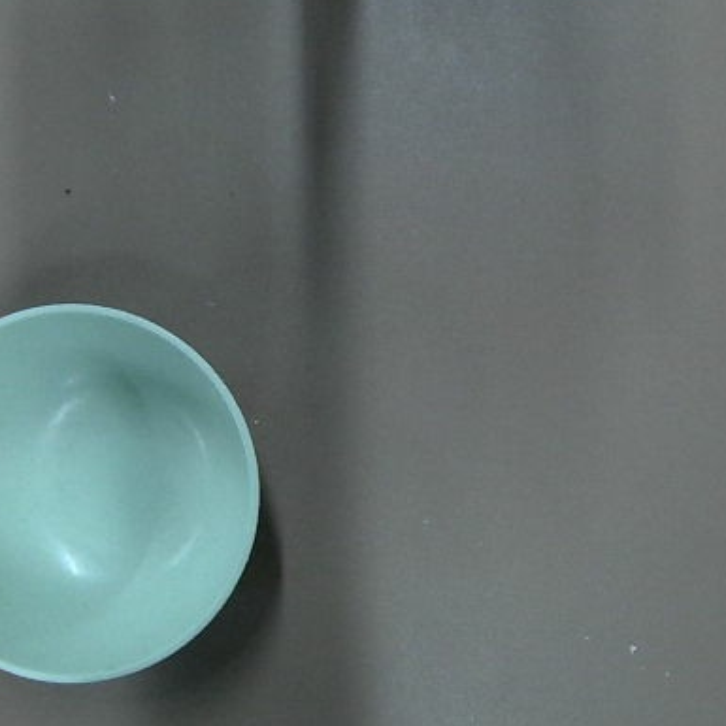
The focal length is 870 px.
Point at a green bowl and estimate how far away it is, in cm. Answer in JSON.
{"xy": [72, 478], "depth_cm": 36.6}
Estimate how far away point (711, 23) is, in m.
0.362
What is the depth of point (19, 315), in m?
0.313
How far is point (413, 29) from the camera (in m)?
0.365
